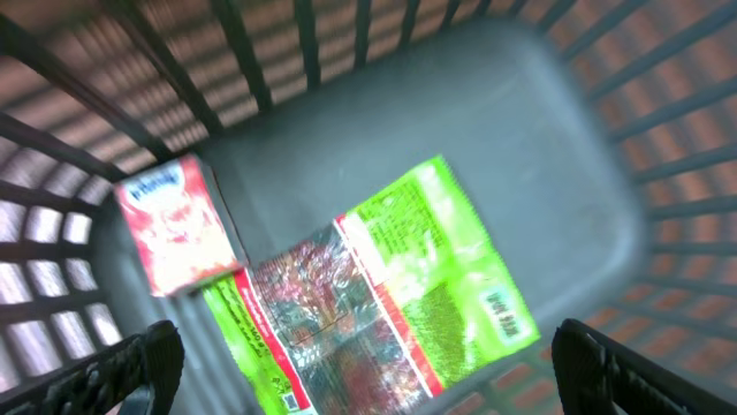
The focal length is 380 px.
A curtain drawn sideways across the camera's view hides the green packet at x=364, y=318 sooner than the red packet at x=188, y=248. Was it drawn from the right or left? Right
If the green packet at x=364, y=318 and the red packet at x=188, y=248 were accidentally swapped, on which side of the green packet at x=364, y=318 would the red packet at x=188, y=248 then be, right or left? Right
